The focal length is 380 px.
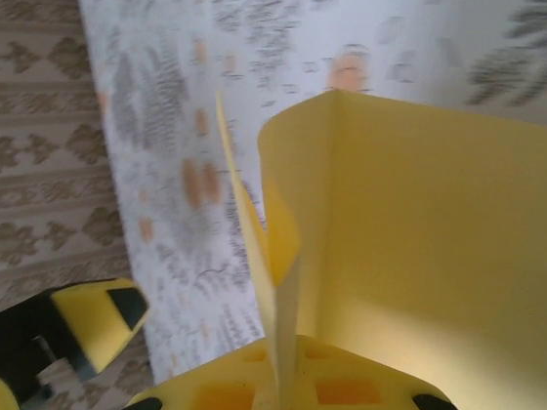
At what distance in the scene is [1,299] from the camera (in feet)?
1.900

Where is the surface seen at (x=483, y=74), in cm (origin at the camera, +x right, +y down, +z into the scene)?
(5.1, -3.2, 9.1)

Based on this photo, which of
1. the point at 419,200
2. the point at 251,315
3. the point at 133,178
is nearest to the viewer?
the point at 419,200

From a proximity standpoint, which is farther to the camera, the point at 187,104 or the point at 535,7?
the point at 187,104

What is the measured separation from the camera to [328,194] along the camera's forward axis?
0.124 metres

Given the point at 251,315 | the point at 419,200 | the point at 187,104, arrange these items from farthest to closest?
1. the point at 187,104
2. the point at 251,315
3. the point at 419,200

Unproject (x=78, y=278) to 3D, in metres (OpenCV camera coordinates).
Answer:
(-0.324, 0.122, 0.635)

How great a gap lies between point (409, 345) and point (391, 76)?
0.081m

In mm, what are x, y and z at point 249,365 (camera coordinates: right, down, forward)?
(-5, 31, 73)

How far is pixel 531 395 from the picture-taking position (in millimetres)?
88

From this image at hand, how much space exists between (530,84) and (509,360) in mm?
65

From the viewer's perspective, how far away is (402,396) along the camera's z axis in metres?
0.061

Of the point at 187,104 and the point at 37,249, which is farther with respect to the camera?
the point at 37,249

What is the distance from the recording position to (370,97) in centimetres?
11.4

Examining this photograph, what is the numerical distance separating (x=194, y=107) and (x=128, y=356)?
0.567 metres

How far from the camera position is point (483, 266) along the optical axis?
0.302 feet

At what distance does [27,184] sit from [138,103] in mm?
332

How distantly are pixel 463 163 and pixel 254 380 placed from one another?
70 millimetres

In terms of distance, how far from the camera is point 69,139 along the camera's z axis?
62.2 cm

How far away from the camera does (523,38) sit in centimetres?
8.2

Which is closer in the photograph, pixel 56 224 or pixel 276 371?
pixel 276 371

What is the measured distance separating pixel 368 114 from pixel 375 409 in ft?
0.266

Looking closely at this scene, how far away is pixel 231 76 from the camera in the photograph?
202 mm
